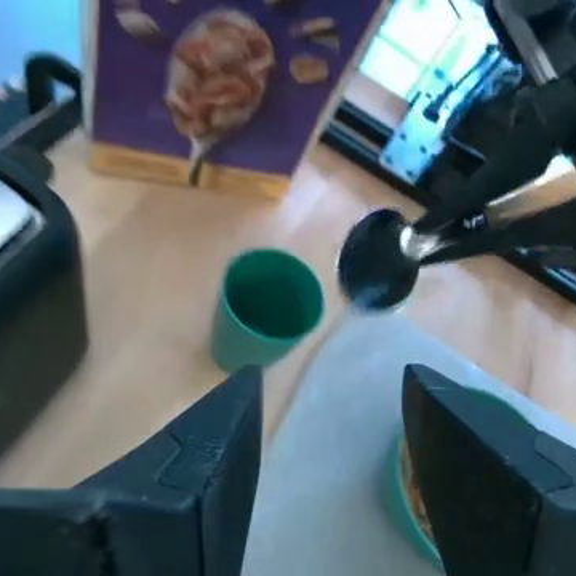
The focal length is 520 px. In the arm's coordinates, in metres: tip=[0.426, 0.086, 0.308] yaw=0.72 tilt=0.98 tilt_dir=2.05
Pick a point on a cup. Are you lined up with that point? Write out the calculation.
Cup: pixel (269, 311)
Spot straight below the gripper: (149, 558)
Offset right in the image ≈ 0.068 m
Offset up in the image ≈ 0.187 m
Image right, in the arm's axes = (cos(yaw), sin(yaw)) = (cos(0.72), sin(0.72)) = (0.752, 0.659)
Image up, in the arm's axes = (-sin(yaw), cos(yaw)) = (-0.659, 0.752)
Move = offset right · image right + offset up · image up = 0.068 · (0.752, 0.659) + 0.187 · (-0.659, 0.752) = (-0.072, 0.185) m
Target = tip + move = (0.426, 0.086) + (-0.072, 0.185) = (0.354, 0.271) m
Distance to move = √((-0.072)² + 0.185²) = 0.199 m
Lined up (within 0.02 m)? 0.199 ≥ 0.02, so no
